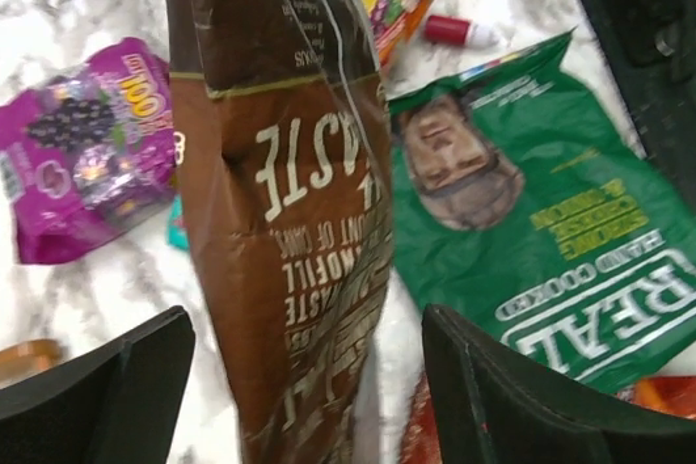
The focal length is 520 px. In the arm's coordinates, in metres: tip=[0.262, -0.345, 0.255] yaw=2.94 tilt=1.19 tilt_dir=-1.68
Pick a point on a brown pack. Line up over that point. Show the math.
Brown pack: at (281, 114)
Going straight down, the gripper lands at: (306, 317)
Offset right in the picture ≈ 0.012 m (as if seen from straight overhead; perspective puts the point's pixel left of the landing spot)
Offset up in the picture ≈ 0.025 m
Picture right, in the arm's axes = (cos(yaw), sin(yaw)) = (cos(2.94), sin(2.94)) = (-0.980, 0.200)
Picture up, in the arm's axes = (-sin(yaw), cos(yaw)) = (-0.200, -0.980)
Move = offset right × picture right + offset up × picture up = 0.012 × (-0.980, 0.200) + 0.025 × (-0.200, -0.980) = (-0.017, -0.022) m
Goal = tip + move = (0.262, -0.345) + (-0.017, -0.022) = (0.245, -0.367) m
Length of the move = √((-0.017)² + (-0.022)²) = 0.028 m
Lined up before moving (within 0.02 m)? 0.028 ≥ 0.02, so no
